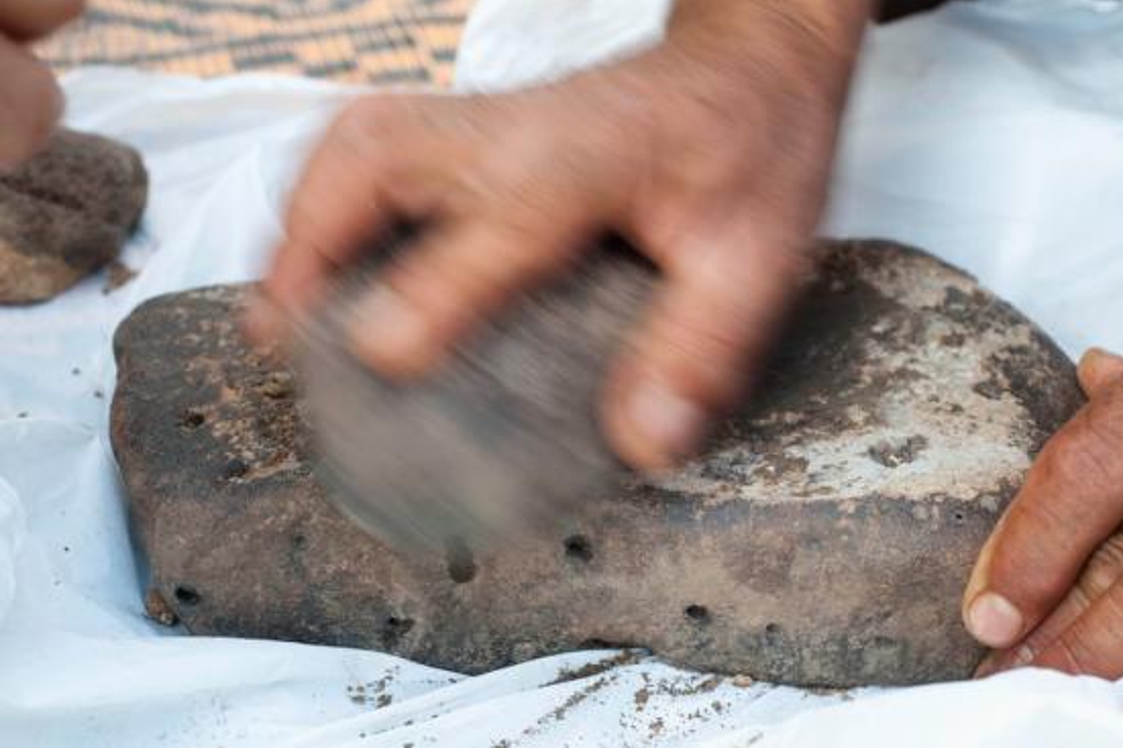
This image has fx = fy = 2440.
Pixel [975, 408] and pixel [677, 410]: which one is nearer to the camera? Pixel [677, 410], I think.
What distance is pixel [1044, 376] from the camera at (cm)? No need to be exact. The camera is 64 cm from pixel [1044, 376].
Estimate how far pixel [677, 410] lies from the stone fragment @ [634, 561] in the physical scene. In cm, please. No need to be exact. They're about 8 cm apart.
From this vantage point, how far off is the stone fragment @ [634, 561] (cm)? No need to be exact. 60 cm.
